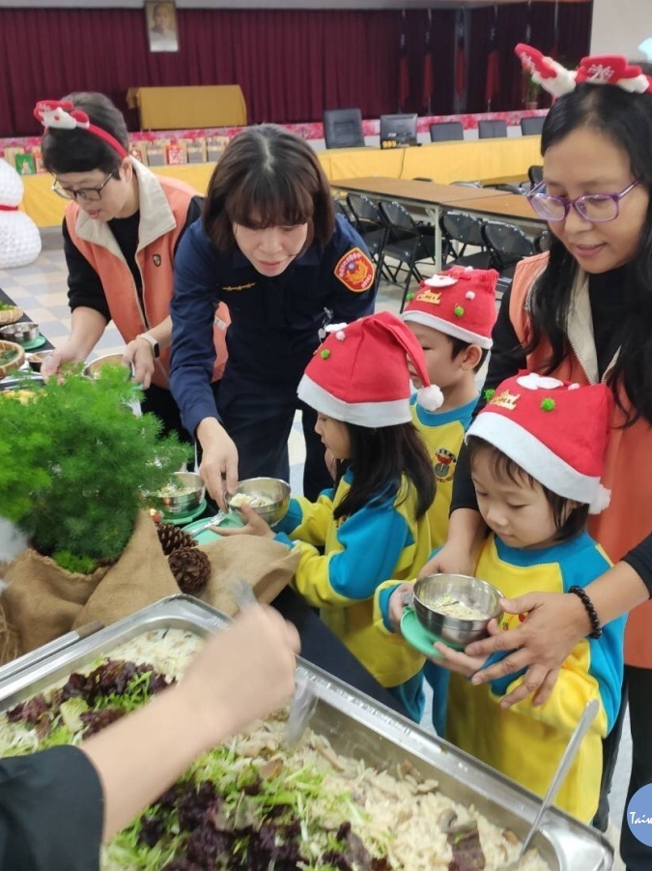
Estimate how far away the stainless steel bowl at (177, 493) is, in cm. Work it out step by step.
Edge pixels: (181, 470), (181, 522)
Actual size ~ 10.1 cm
Size in pixels = 522 - 470 = 52 px
Focal length ~ 770 px
Depth = focal length * actual size / size in pixels = 770 * 10.1 / 52 = 149.6 cm
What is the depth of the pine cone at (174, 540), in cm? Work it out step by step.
Edge pixels: (158, 523), (171, 555)
Actual size ~ 5.6 cm
Size in pixels = sqrt((171 - 158)**2 + (555 - 523)**2) = 35 px
Depth = focal length * actual size / size in pixels = 770 * 5.6 / 35 = 123.2 cm
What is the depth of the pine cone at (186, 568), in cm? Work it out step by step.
Edge pixels: (196, 546), (196, 596)
Actual size ~ 7.8 cm
Size in pixels = 596 - 546 = 50 px
Depth = focal length * actual size / size in pixels = 770 * 7.8 / 50 = 120.1 cm
